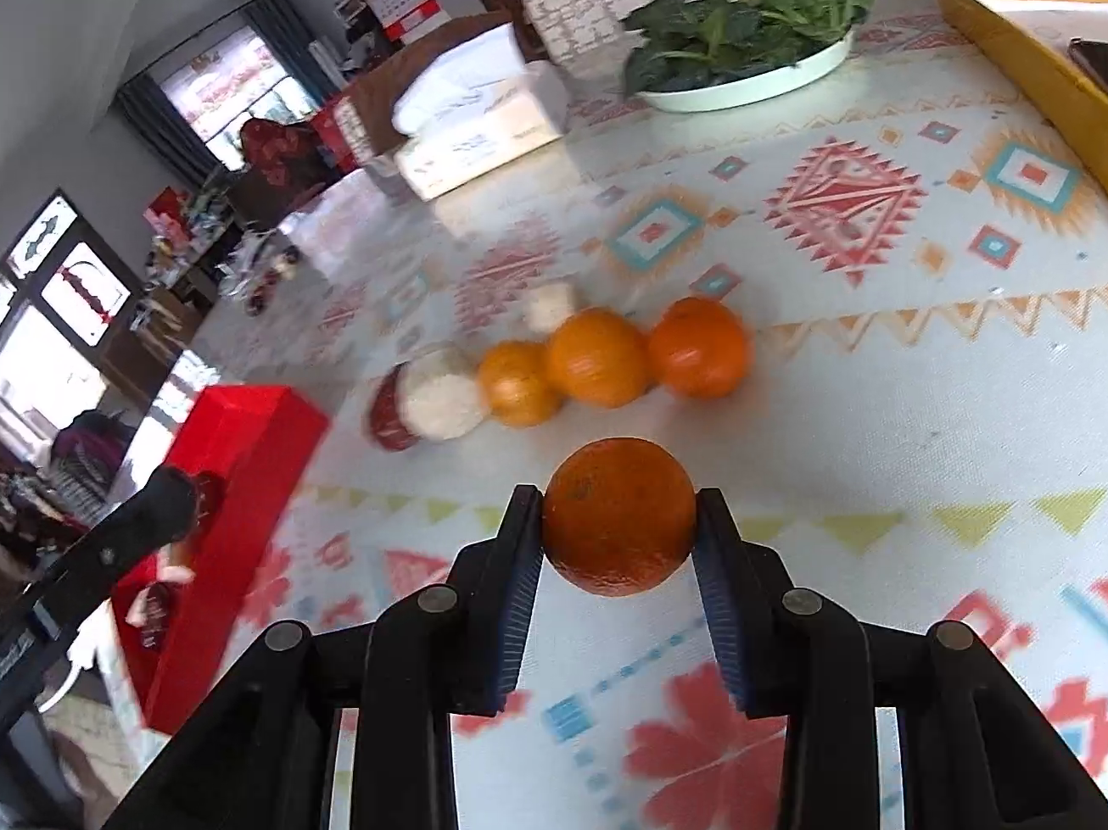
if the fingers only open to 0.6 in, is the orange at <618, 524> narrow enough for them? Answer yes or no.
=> no
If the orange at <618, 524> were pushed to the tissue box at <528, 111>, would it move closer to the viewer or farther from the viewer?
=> farther
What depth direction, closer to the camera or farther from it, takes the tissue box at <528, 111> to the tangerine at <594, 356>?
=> closer
